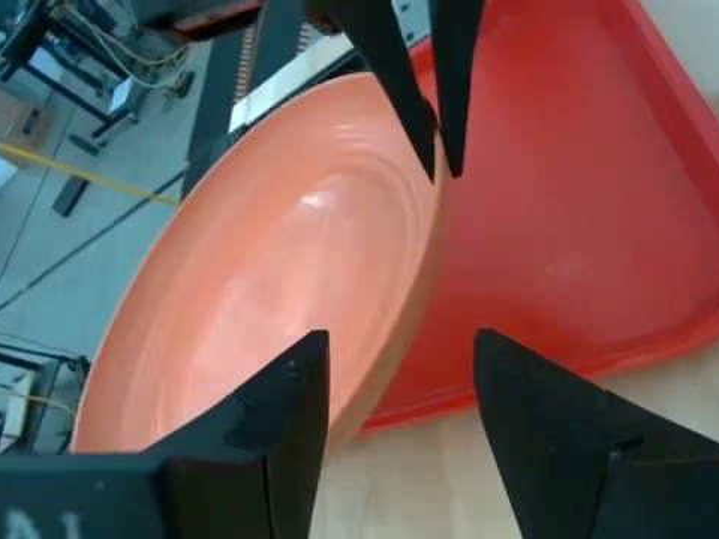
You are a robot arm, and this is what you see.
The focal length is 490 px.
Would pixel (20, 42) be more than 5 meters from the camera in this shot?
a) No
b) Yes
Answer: a) No
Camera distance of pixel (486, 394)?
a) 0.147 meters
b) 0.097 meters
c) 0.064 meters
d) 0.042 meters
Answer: b) 0.097 meters
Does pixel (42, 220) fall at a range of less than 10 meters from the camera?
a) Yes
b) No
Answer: a) Yes
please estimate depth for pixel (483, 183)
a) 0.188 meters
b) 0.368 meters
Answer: b) 0.368 meters
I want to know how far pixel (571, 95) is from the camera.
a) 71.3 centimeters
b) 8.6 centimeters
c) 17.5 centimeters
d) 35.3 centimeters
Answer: d) 35.3 centimeters
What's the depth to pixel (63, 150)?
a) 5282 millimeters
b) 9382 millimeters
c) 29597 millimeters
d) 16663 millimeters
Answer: a) 5282 millimeters
